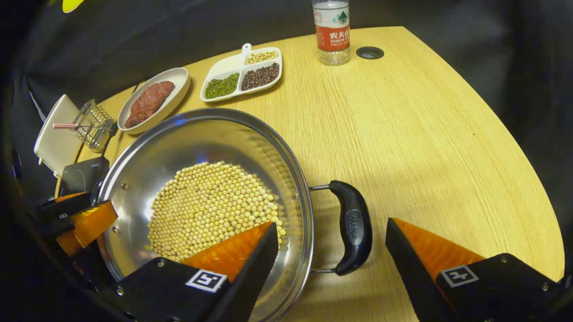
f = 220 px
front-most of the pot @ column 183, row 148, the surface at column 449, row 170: the surface at column 449, row 170
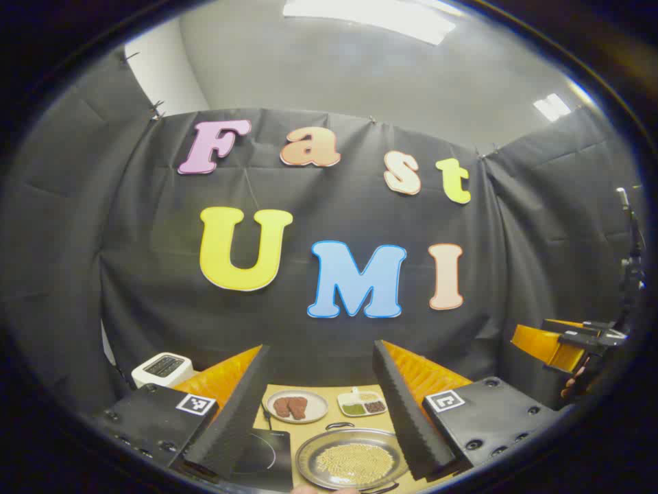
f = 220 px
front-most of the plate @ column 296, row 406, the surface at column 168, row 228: the plate @ column 296, row 406
